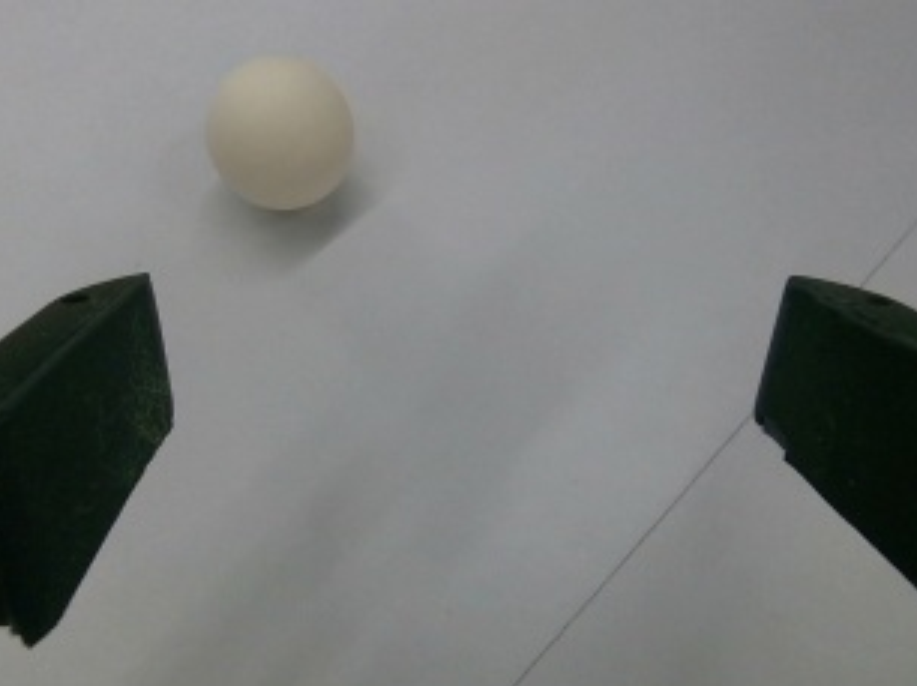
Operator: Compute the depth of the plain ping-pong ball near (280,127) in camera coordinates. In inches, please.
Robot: 6.4 in.
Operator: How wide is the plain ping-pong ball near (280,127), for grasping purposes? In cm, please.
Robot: 3.7 cm.
